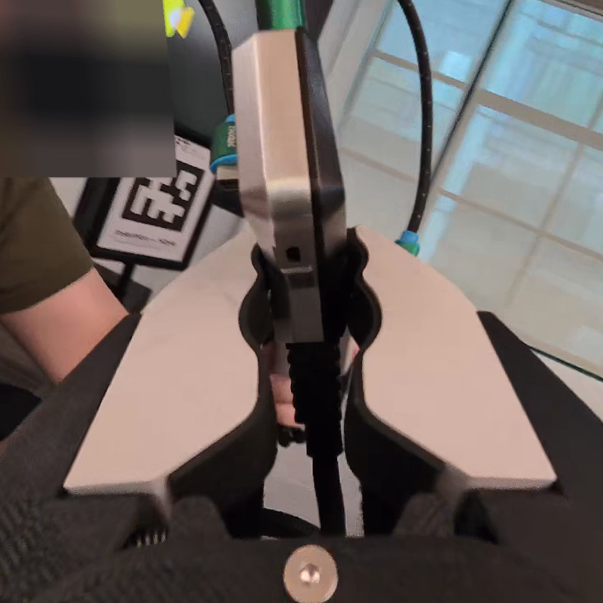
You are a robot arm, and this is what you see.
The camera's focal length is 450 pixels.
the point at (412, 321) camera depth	9.1 centimeters
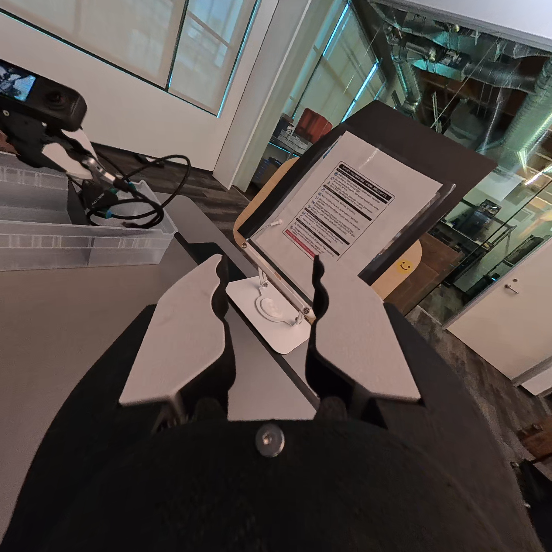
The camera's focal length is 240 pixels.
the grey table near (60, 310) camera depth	37.2 centimeters
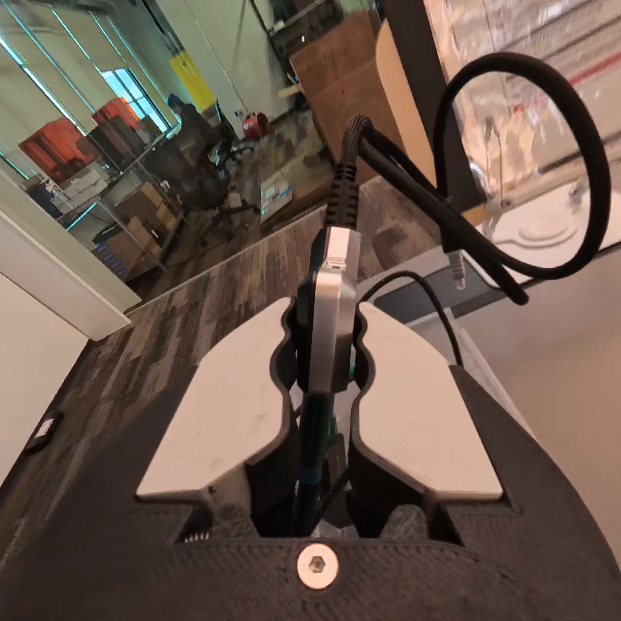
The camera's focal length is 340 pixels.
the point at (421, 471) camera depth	6.4 centimeters
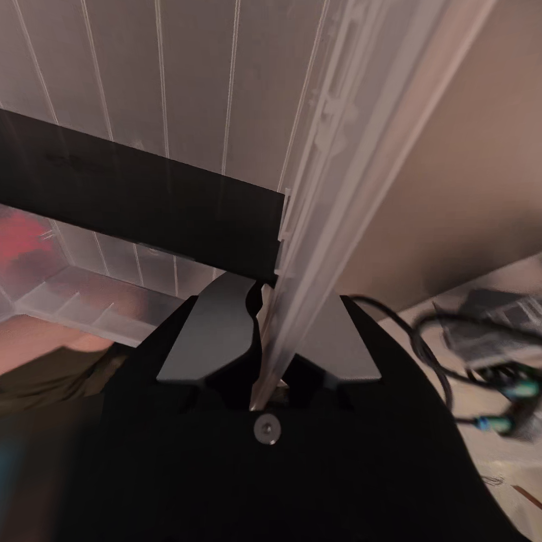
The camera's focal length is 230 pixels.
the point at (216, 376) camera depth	6.5 centimeters
